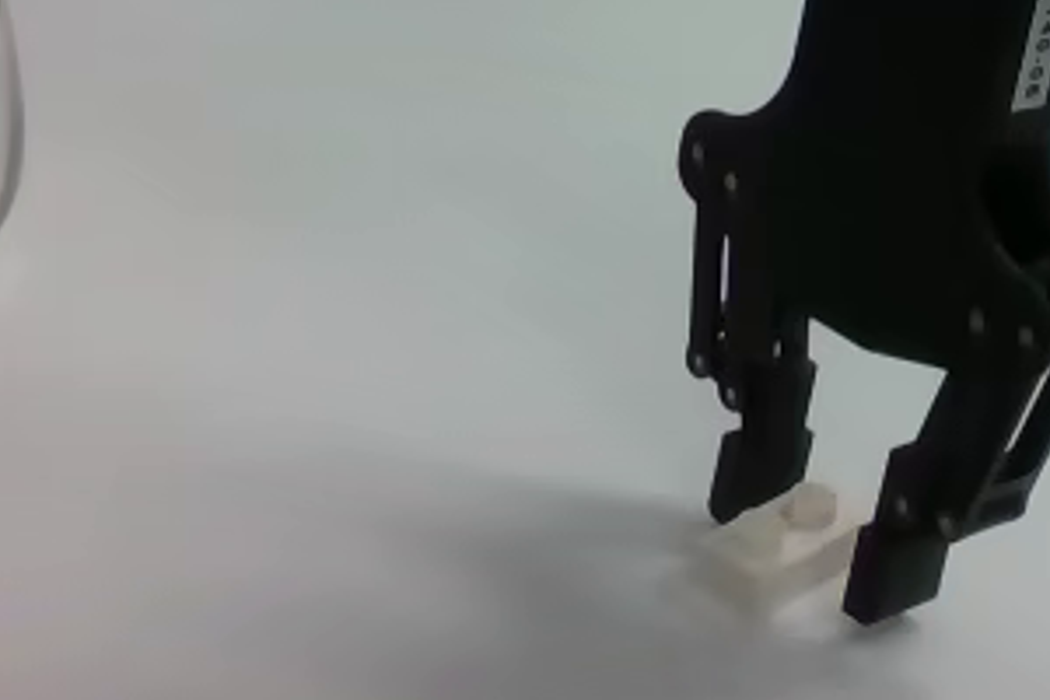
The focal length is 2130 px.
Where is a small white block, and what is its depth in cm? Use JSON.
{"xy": [782, 547], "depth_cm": 39.2}
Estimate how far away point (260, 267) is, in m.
0.48
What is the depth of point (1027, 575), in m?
0.41
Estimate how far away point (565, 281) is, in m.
0.50
